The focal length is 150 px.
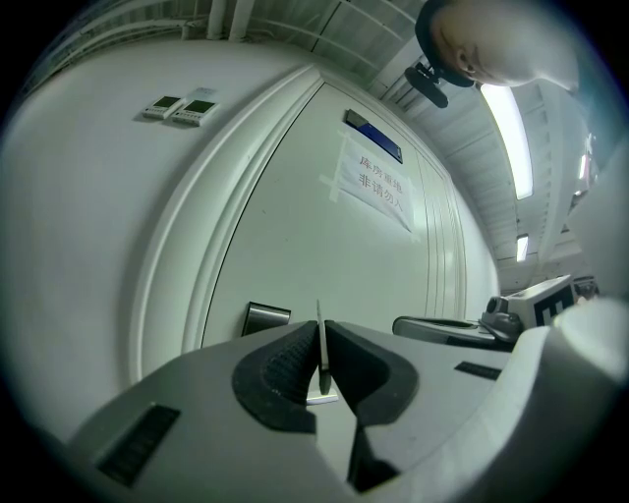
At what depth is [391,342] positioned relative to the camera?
0.066m

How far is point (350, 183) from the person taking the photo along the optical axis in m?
0.354

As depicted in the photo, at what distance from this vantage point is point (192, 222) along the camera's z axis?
18.2 centimetres

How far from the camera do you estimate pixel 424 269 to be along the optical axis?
1.404ft

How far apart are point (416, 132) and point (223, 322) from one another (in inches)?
49.42

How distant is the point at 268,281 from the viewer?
23.5 centimetres

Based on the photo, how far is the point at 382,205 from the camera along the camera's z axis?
1.277 feet

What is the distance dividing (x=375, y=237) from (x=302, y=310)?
24.6 cm

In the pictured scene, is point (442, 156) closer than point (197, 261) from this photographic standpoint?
No

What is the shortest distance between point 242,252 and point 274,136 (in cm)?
27.5

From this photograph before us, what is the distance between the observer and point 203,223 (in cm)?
19.4

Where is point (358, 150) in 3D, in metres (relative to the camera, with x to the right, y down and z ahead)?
(0.130, -0.304, 0.401)

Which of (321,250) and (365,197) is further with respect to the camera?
(365,197)

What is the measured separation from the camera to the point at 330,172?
33.5 cm

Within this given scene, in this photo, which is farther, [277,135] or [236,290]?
[277,135]

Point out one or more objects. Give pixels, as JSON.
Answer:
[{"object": "key", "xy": [319, 312]}]

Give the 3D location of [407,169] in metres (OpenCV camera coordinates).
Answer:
(0.381, -0.332, 0.519)

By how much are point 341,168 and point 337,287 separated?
29.3 centimetres
